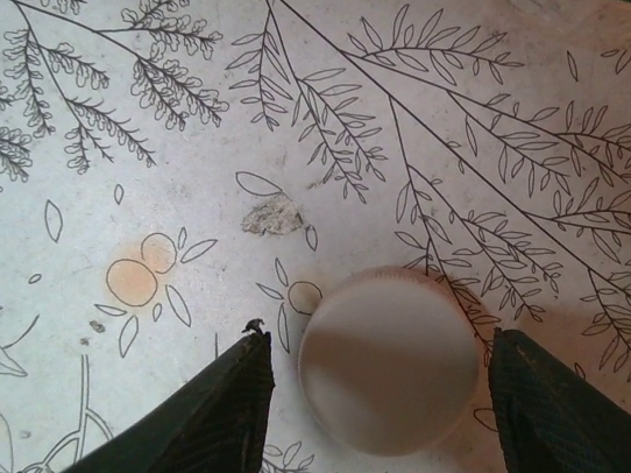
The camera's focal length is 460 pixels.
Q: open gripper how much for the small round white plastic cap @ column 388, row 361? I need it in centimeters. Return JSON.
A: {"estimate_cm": 3.8}
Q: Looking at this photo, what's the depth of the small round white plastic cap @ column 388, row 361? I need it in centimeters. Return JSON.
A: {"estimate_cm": 9.3}
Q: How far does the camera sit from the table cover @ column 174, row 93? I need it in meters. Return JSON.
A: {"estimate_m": 0.108}
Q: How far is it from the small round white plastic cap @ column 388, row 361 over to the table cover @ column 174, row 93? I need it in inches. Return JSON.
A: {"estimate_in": 3.1}
